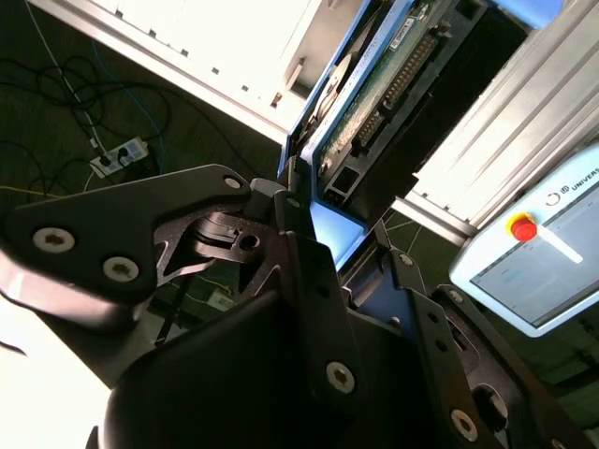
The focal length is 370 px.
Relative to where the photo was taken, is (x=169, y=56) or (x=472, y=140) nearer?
(x=169, y=56)

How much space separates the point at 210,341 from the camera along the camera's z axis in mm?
68

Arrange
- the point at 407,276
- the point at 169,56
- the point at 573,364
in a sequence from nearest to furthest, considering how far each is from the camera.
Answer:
the point at 407,276 < the point at 169,56 < the point at 573,364

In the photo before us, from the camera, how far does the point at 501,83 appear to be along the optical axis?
0.44 metres

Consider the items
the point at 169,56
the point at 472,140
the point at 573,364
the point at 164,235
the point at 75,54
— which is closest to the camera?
the point at 164,235

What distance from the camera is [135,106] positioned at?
1300 millimetres

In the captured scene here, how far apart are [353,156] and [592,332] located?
7.276 feet

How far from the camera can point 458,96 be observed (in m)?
0.11

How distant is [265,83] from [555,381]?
2306mm

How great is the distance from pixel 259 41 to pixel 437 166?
276 millimetres

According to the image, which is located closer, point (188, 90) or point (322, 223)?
point (322, 223)

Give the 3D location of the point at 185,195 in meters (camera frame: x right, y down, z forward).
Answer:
(-0.029, -0.007, 0.094)

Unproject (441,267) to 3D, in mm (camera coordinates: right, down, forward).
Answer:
(629, 196, 1626)

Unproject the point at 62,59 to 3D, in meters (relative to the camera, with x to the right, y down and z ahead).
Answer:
(-0.791, -0.547, 1.227)

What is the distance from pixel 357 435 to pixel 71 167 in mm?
1641

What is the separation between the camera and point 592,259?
0.52m

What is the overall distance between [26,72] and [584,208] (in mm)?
1592

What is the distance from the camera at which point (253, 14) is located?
0.41 metres

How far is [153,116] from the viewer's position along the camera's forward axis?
131.7 cm

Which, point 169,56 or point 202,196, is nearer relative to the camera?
point 202,196

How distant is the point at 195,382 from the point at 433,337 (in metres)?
0.06

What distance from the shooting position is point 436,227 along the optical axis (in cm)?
54.3

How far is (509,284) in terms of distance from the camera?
54.8 cm
